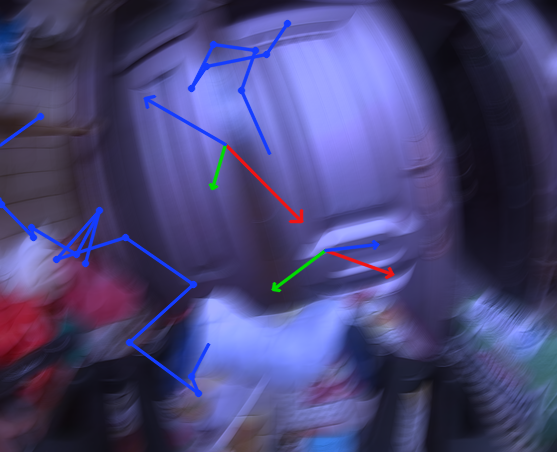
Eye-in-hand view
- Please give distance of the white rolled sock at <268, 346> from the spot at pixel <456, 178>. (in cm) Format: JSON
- {"result_cm": 239.8}
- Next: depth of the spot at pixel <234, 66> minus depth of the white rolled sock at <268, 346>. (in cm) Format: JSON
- {"result_cm": 70.3}
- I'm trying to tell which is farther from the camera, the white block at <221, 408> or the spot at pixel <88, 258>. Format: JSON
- {"result": "spot at pixel <88, 258>"}
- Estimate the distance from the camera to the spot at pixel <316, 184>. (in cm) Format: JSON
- {"result_cm": 88.9}
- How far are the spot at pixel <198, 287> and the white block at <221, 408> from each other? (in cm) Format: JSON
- {"result_cm": 73.6}
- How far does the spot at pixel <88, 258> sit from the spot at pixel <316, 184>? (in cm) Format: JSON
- {"result_cm": 93.6}
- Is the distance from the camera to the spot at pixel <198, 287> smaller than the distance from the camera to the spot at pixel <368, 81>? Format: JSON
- {"result": false}
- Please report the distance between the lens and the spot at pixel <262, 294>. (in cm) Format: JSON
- {"result_cm": 98.2}
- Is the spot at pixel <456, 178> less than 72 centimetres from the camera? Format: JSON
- {"result": false}
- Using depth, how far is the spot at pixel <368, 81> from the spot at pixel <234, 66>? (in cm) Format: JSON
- {"result_cm": 56.1}
